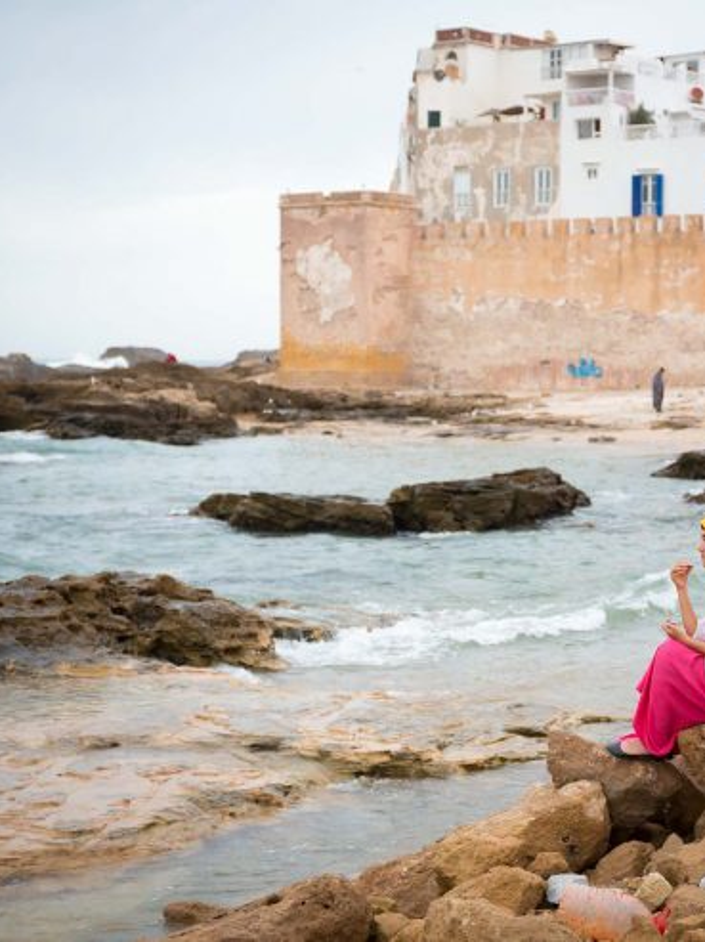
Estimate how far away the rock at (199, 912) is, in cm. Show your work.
Edge pixels: (161, 911), (227, 911)
Actual size: about 19.7 cm
Size in the image = 227 - 161 = 66 px
Focal length: about 1700 px
Depth = focal length * actual size / size in the image = 1700 * 19.7 / 66 = 507.4 cm
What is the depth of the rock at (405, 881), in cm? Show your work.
Edge pixels: (372, 907), (435, 867)
Actual size: about 21.4 cm
Size in the image = sqrt((435 - 372)^2 + (907 - 867)^2) = 75 px
Depth = focal length * actual size / size in the image = 1700 * 21.4 / 75 = 485.1 cm
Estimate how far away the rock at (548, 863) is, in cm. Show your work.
Edge pixels: (529, 869), (567, 859)
Actual size: about 11.0 cm
Size in the image = sqrt((567 - 529)^2 + (869 - 859)^2) = 39 px
Depth = focal length * actual size / size in the image = 1700 * 11.0 / 39 = 479.5 cm
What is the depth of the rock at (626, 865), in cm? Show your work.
Edge pixels: (590, 880), (655, 847)
Actual size: about 20.5 cm
Size in the image = sqrt((655 - 590)^2 + (880 - 847)^2) = 73 px
Depth = focal length * actual size / size in the image = 1700 * 20.5 / 73 = 477.4 cm
